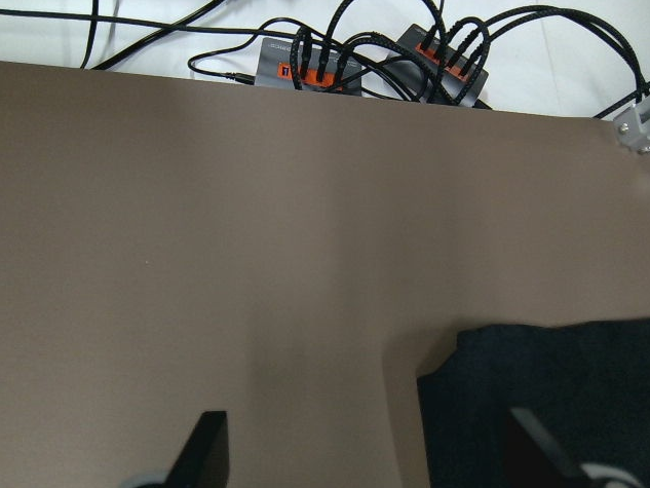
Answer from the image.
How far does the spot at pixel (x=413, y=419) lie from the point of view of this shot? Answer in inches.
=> 11.2 in
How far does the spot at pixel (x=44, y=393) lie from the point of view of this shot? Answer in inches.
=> 9.8 in
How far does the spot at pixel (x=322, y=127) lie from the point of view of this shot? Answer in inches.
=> 13.6 in
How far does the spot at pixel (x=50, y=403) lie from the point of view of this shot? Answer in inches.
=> 9.8 in
